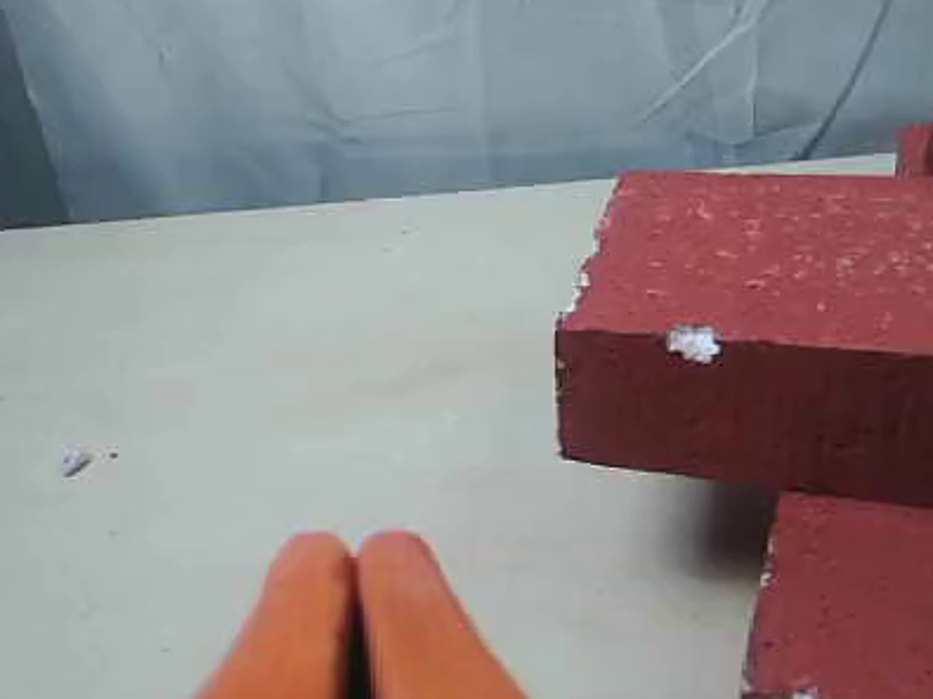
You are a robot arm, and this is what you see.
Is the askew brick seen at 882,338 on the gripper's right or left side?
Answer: right
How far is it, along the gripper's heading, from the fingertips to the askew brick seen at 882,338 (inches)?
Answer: Around 7.0 in to go.
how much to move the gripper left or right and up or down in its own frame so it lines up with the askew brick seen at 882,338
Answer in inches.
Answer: Shift 5.4 in to the right and 1.5 in down.
